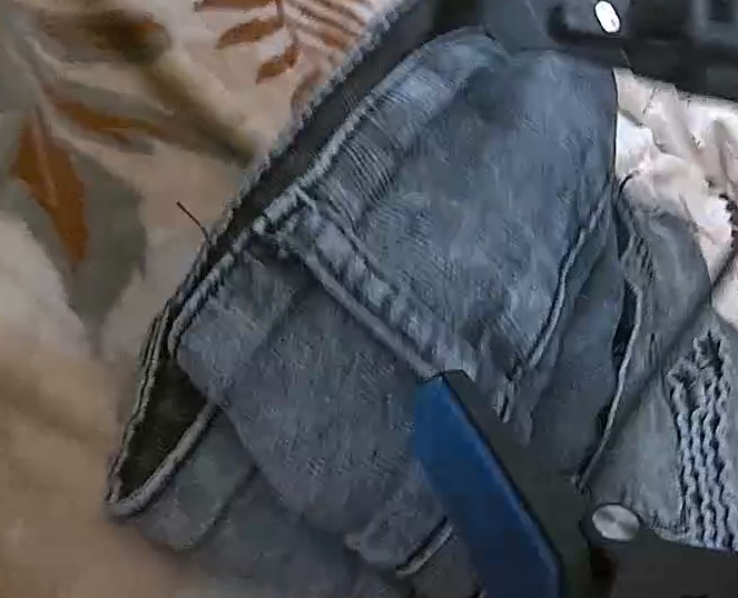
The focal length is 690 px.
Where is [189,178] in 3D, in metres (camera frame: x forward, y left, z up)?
(0.195, 0.053, 0.036)

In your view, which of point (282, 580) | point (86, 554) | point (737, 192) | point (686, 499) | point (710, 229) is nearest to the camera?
point (86, 554)

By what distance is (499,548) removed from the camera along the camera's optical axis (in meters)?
0.093

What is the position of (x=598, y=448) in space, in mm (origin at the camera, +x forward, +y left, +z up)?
(192, -69, -45)

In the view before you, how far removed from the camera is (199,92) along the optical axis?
0.669 feet

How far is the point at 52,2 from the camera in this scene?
18.9 centimetres

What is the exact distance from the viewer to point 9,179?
0.139 m

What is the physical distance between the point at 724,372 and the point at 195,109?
0.264 m

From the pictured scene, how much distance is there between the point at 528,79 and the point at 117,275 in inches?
4.60

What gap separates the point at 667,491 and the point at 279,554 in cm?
17.0

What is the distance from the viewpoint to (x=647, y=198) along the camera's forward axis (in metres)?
0.426

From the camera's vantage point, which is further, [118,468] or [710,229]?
[710,229]

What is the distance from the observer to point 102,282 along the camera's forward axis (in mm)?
156

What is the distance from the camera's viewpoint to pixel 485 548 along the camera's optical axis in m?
0.097

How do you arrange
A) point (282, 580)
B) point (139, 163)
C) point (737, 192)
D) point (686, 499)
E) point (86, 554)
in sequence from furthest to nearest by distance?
point (737, 192) → point (686, 499) → point (139, 163) → point (282, 580) → point (86, 554)

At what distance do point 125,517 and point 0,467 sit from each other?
2.6 cm

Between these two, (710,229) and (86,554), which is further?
(710,229)

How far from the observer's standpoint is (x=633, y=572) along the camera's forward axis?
0.250 ft

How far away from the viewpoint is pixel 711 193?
1.762ft

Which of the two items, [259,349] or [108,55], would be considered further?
[108,55]

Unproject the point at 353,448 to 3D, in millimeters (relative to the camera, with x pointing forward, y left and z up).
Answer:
(128, 2, -28)

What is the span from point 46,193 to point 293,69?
0.439 ft

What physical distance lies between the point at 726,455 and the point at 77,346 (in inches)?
10.76
